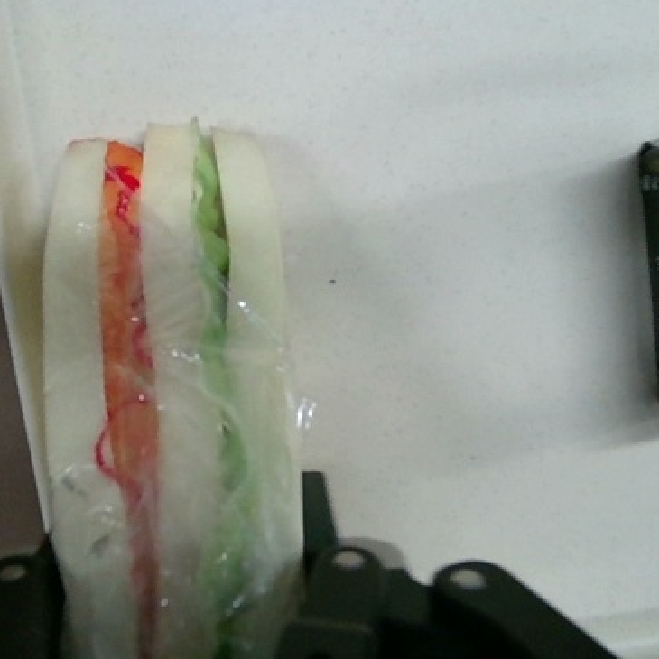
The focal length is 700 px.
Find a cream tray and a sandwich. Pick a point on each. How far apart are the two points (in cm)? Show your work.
Cream tray: at (472, 105), depth ≈ 18.1 cm
Sandwich: at (174, 376), depth ≈ 12.4 cm
Offset across the image ≈ 9.1 cm
Depth offset = 18.1 - 12.4 = 5.7 cm
Straight-line distance = √(offset across the image² + depth offset²) = √(9.1² + 5.7²) = 10.7 cm
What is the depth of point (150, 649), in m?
0.11
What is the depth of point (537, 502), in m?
0.20
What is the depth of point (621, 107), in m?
0.18
